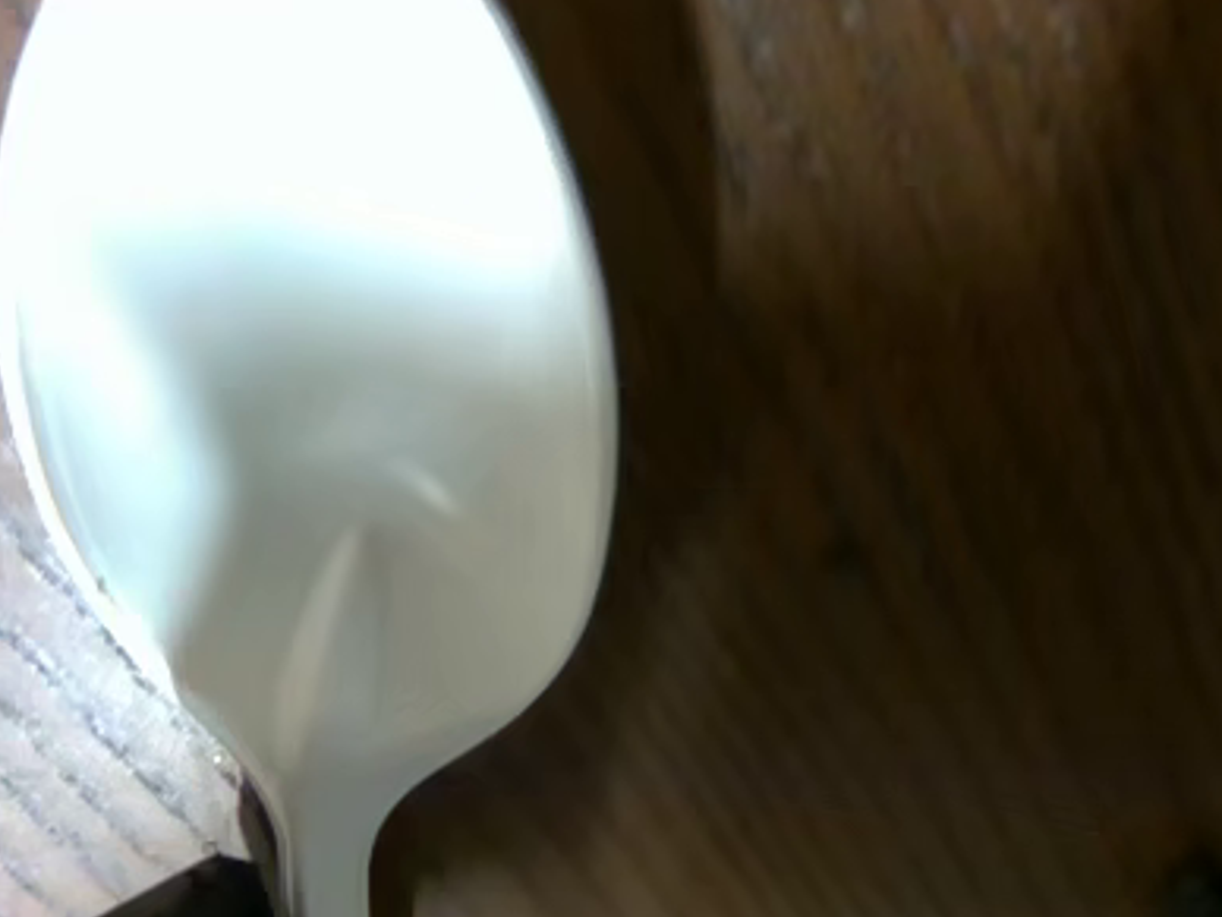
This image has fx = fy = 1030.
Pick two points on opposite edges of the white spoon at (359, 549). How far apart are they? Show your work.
Physical span ≈ 4.1 cm
Edge pixels: (61, 549), (603, 549)
Span in the image = 603 - 61 = 542 px
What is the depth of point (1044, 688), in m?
0.083
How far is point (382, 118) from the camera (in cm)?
6.2
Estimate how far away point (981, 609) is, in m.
0.080
